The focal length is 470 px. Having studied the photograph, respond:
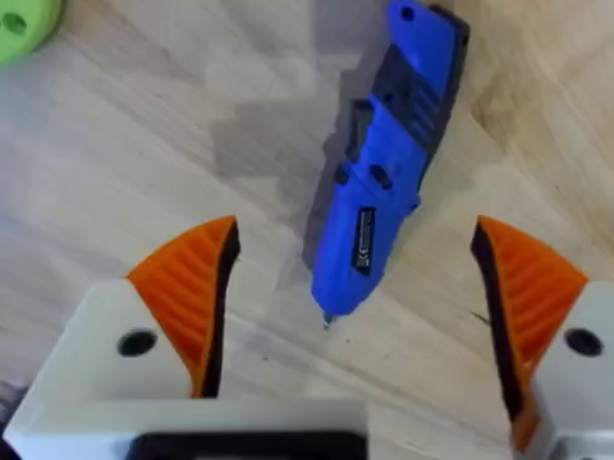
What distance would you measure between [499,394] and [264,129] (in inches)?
14.42

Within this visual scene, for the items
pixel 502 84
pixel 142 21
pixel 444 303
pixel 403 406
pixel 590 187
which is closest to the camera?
pixel 142 21

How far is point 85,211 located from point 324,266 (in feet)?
0.512

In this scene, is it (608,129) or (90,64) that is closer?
(90,64)

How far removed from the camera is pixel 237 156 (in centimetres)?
29.3

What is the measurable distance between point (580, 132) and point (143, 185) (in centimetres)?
28.5

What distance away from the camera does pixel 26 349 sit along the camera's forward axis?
38.1 centimetres

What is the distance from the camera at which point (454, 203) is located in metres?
0.323

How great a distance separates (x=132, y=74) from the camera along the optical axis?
26.2 cm

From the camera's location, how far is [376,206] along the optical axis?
277mm

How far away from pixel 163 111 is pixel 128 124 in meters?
0.022

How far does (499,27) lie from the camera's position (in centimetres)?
25.4

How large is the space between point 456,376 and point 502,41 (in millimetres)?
312

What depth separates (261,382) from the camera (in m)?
0.425

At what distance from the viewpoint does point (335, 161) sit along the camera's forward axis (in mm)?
299

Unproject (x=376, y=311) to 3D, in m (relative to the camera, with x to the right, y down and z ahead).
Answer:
(0.058, 0.067, 0.382)

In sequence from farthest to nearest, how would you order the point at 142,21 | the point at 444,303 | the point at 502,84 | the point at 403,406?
the point at 403,406
the point at 444,303
the point at 502,84
the point at 142,21

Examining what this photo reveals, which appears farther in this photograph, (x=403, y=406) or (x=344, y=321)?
(x=403, y=406)

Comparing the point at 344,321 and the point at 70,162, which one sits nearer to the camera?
the point at 70,162

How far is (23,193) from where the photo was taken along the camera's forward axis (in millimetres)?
301

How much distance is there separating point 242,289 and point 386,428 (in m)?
0.245

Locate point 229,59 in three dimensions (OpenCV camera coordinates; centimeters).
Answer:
(-4.2, -9.3, 25.9)

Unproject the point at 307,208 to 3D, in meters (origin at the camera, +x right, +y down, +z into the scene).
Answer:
(0.001, -0.014, 0.319)
